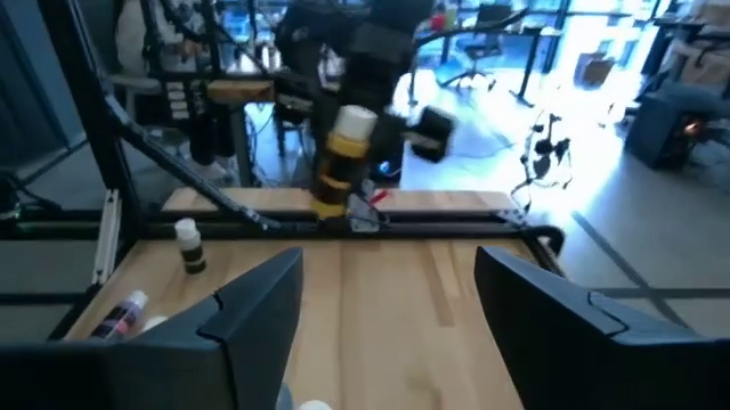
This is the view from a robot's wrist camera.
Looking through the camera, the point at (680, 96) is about 2.83 m away.
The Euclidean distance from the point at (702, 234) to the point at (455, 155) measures 1.64 m.
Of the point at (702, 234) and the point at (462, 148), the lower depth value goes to the point at (702, 234).
